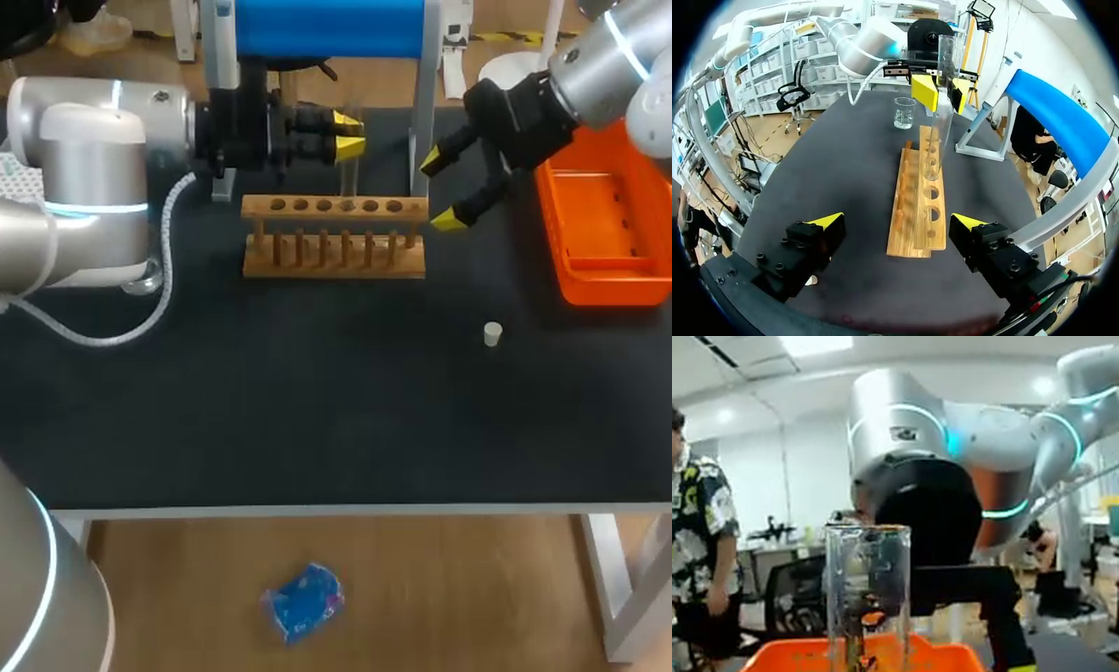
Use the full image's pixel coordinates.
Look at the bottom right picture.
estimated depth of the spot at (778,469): 505.9 centimeters.
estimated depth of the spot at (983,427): 37.9 centimeters.
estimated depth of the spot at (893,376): 40.0 centimeters.
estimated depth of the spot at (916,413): 34.6 centimeters.
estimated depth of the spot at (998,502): 40.3 centimeters.
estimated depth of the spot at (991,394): 481.0 centimeters.
